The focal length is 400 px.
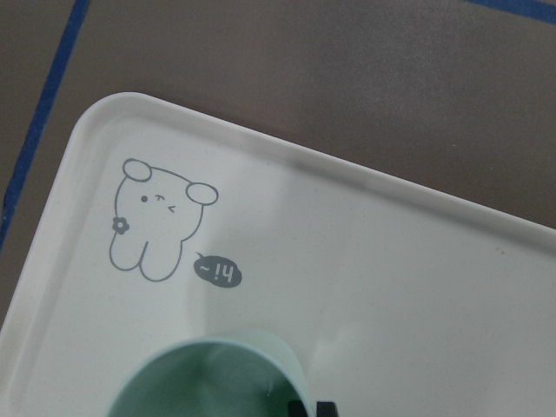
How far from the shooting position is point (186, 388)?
0.209m

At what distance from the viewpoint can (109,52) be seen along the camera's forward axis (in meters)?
0.242

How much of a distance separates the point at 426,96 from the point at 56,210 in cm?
22.2

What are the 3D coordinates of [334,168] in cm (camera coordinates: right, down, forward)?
(3.1, -2.1, 22.1)

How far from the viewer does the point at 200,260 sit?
0.228 m

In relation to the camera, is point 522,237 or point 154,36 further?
point 154,36

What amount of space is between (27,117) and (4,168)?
0.034m

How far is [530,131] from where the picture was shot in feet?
0.702

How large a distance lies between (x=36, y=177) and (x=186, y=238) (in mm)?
102

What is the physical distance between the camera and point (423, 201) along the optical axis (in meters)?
0.215

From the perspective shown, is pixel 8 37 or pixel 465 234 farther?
pixel 8 37

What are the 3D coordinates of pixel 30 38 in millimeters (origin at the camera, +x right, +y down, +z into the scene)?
(-154, -105, 248)

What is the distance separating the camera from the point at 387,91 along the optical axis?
0.223 m

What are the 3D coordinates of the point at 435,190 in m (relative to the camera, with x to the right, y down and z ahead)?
(0.085, -0.009, 0.215)

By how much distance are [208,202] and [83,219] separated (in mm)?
76

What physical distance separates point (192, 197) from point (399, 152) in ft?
0.390

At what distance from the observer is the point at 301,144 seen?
22.7 cm

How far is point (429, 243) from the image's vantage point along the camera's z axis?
214 millimetres

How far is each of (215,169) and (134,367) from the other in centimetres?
12.3

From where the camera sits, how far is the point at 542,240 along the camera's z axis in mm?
207
